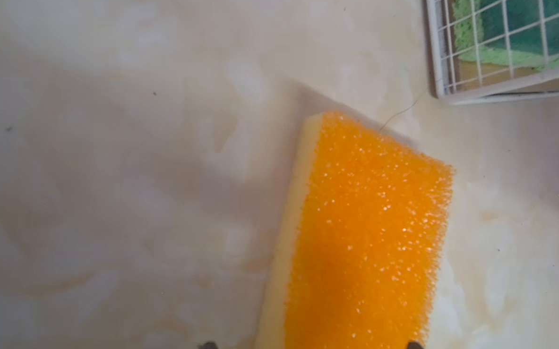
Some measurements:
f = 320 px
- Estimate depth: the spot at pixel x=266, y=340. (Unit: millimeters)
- That's 112 mm.
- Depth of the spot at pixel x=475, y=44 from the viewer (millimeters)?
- Depth: 134 mm.
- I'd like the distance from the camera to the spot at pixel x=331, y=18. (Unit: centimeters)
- It's 13.2 cm away.
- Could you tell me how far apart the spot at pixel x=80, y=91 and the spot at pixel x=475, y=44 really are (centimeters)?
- roughly 15.2 cm
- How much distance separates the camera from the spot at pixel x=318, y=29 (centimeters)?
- Depth: 13.0 cm.
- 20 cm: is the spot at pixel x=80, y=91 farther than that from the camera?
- No
